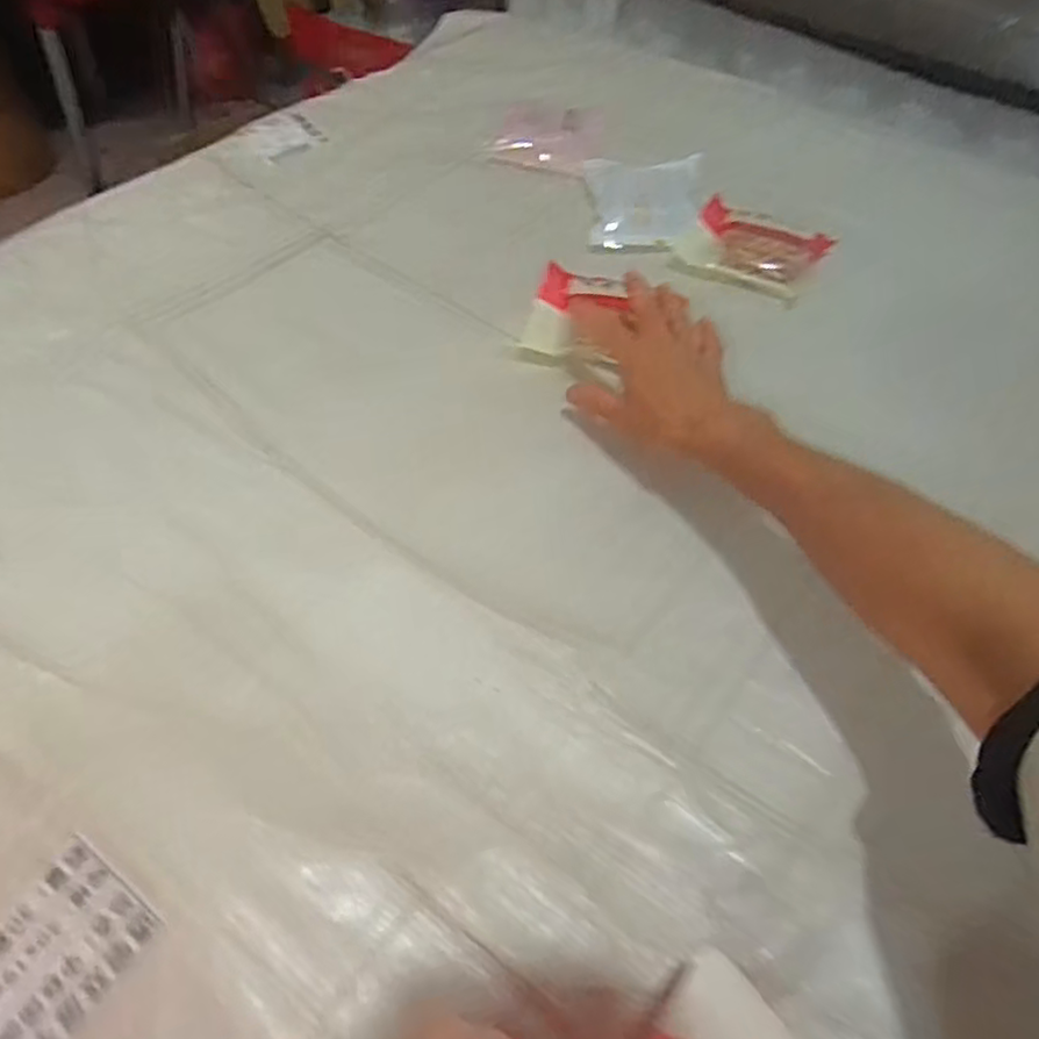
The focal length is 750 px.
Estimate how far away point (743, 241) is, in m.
0.638
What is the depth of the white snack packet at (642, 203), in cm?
68.5
